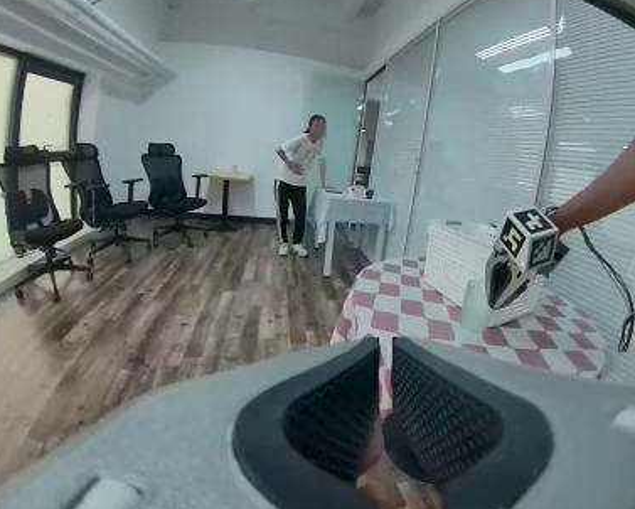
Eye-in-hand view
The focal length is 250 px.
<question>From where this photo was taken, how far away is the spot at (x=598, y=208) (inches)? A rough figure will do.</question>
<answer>8</answer>
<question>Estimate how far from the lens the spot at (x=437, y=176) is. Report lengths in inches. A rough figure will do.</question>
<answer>62</answer>
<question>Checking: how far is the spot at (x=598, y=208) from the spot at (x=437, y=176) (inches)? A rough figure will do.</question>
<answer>59</answer>
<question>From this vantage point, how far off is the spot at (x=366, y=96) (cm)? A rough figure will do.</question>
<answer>336</answer>
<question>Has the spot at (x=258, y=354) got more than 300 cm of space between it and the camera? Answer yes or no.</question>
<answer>No</answer>
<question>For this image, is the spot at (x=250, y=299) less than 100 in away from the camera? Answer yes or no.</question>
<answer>Yes</answer>
